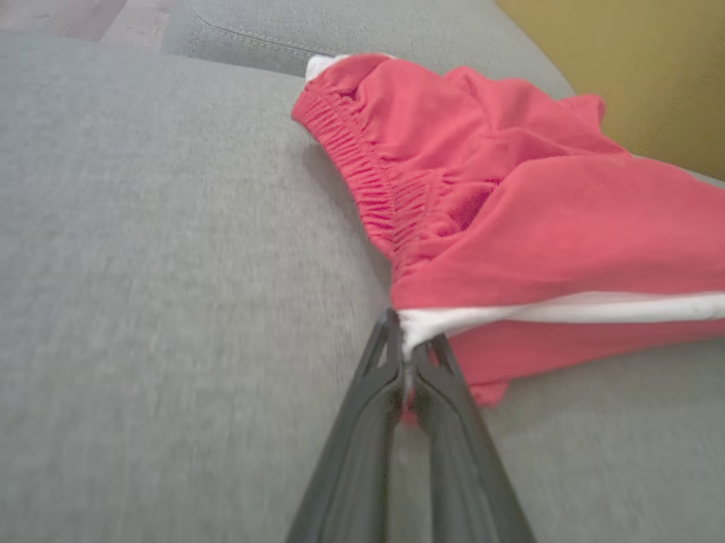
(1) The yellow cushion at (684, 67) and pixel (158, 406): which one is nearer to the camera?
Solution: pixel (158, 406)
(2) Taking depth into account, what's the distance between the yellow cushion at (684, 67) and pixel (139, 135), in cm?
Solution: 61.7 centimeters
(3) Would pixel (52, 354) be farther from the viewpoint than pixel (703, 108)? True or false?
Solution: false
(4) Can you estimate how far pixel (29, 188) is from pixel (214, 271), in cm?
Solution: 7.5 centimeters
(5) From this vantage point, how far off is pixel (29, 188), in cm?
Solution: 14.1 centimeters
